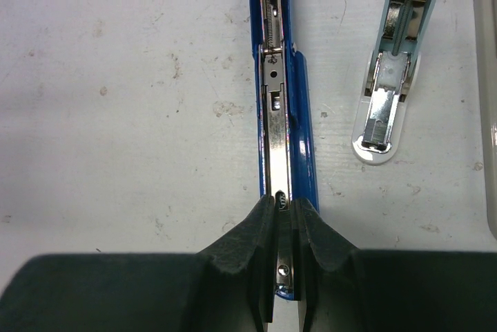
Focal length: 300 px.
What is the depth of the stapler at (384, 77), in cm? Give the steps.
True size ≈ 2.6 cm
Opposite edges: (366, 73), (413, 85)
Apparent size = √((413 - 366)² + (85 - 73)²) = 49 px
Depth = focal length · true size / apparent size = 300 · 2.6 / 49 = 15.9 cm
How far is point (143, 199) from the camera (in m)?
0.211
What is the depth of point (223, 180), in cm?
20.0
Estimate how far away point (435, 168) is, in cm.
17.6
